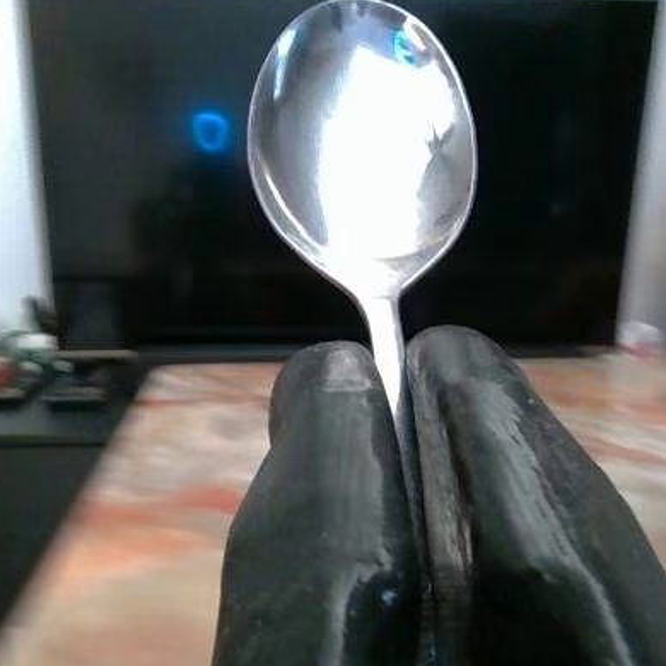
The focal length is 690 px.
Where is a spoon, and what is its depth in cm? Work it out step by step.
Position in the image: (366, 132)
Edges: (299, 253), (476, 144)
Size in the image = sqrt((476 - 299)**2 + (253 - 144)**2) = 208 px
Real size ~ 3.6 cm
Distance from the camera = focal length * real size / size in the image = 690 * 3.6 / 208 = 11.9 cm
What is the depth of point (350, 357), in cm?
8.9
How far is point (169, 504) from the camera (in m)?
0.51
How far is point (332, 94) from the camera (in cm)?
11.7
